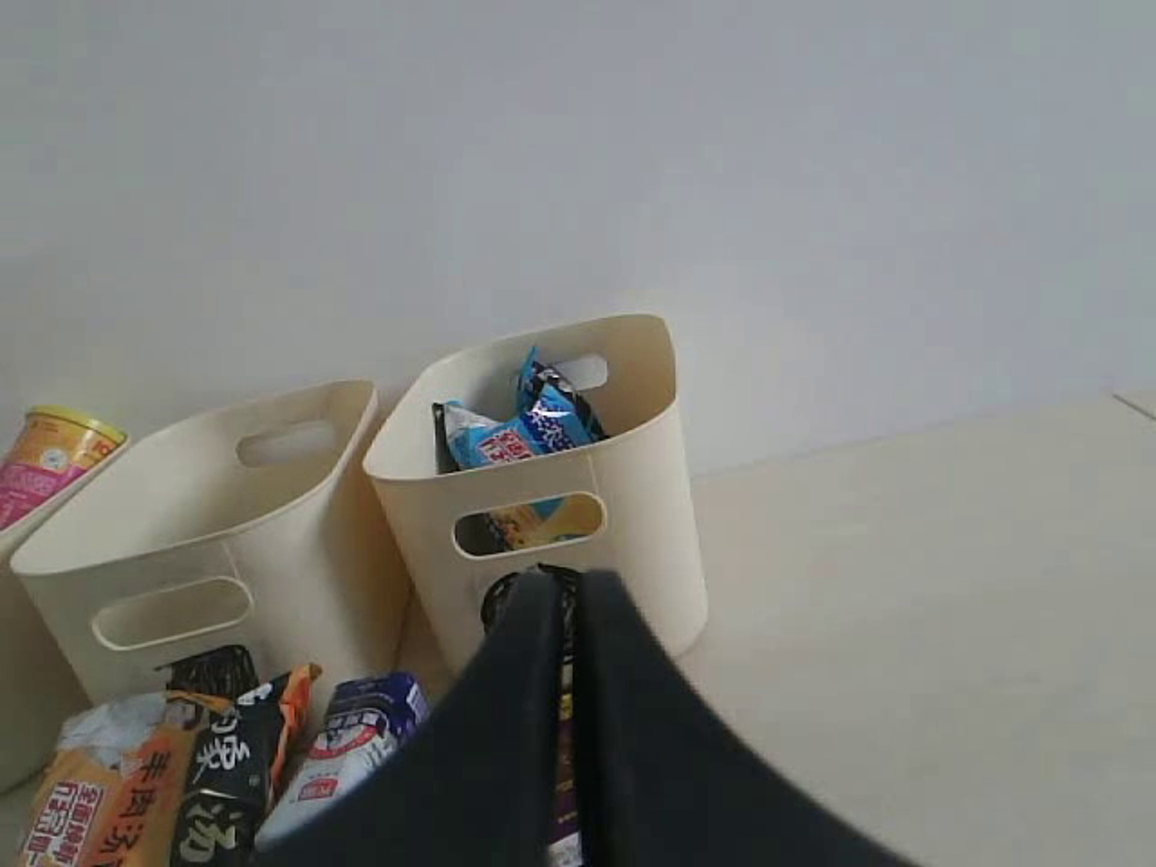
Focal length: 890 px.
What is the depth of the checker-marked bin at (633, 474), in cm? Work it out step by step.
True span ≈ 15.8 cm
Opposite edges: (390, 520), (688, 480)
Span in pixels = √((688 - 390)² + (520 - 480)²) = 301 px
Depth = focal length × true span / span in pixels = 890 × 15.8 / 301 = 46.7 cm
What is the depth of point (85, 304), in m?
0.65
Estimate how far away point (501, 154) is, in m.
0.61
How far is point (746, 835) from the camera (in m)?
0.06
